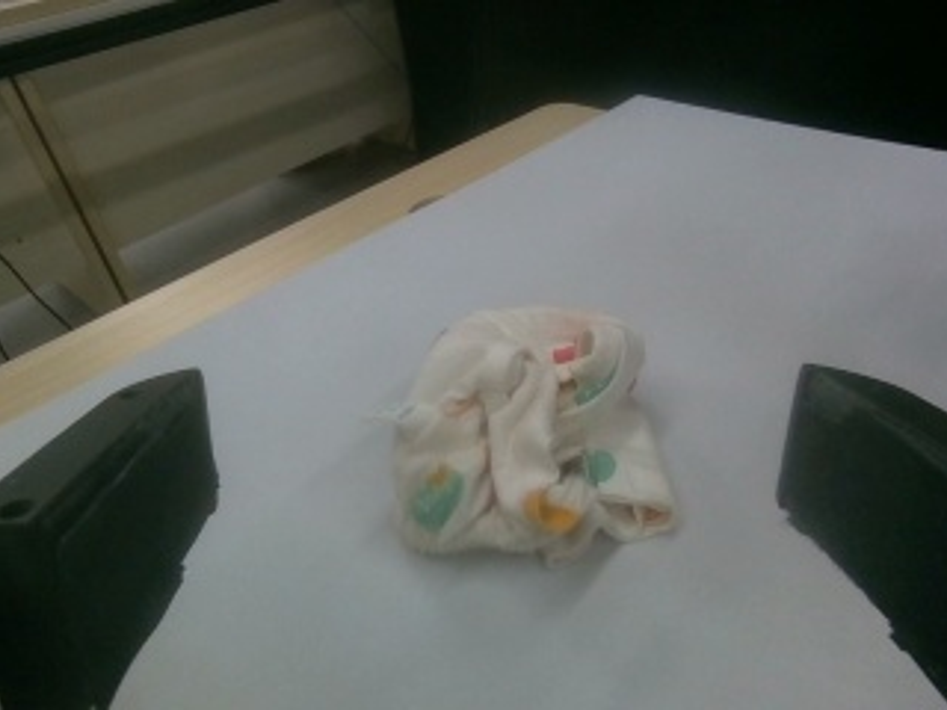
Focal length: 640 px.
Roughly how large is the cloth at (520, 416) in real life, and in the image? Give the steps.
Actual span ≈ 10.9 cm
Opposite edges: (504, 310), (544, 562)
Span in pixels = √((544 − 504)² + (562 − 310)²) = 255 px
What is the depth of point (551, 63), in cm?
115.9
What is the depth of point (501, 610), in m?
0.234
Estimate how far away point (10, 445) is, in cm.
33.3
